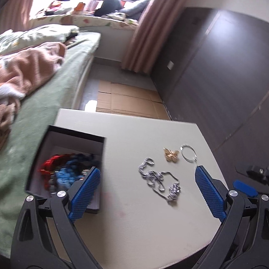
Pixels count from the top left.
> How distant is the cream table located at (138, 223) from the black box located at (43, 149)? (Unit: millimetres)
About 199 mm.
> Compare the depth of the cream table located at (138, 223) and pixel (100, 52). Which is farther?
Pixel (100, 52).
> Let me know the depth of pixel (225, 192). (Unit: millimetres)
About 67 mm.
